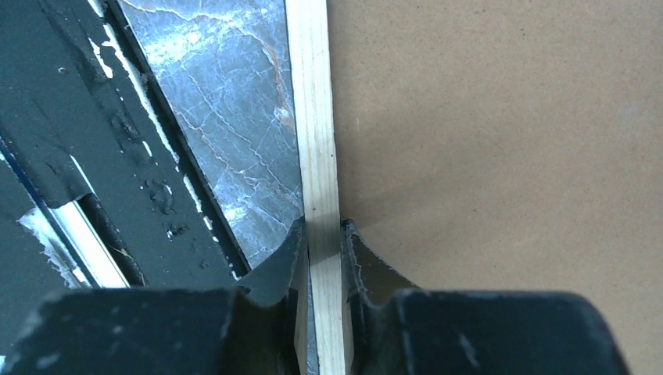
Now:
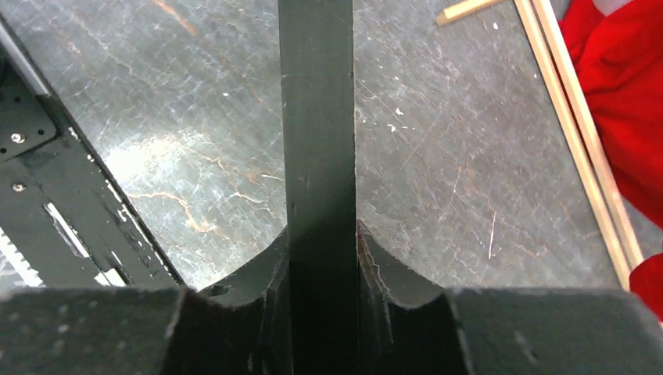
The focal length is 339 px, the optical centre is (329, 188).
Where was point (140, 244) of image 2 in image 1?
[147, 149]
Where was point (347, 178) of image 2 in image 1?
moved
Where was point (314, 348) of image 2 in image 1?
moved
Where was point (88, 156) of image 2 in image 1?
out of view
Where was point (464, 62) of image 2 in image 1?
out of view
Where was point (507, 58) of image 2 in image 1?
out of view
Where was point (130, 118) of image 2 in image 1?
out of view
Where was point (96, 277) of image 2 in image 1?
[27, 218]
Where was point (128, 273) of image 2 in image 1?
[113, 221]
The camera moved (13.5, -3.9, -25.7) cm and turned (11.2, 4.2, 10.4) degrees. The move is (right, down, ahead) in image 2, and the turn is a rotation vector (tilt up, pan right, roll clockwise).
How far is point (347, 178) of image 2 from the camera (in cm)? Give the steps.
In image 1: it moved, so can't triangulate
Depth by eye ≈ 9.7 cm
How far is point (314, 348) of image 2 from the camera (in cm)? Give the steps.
In image 1: it moved, so can't triangulate
Depth by eye ≈ 10.5 cm
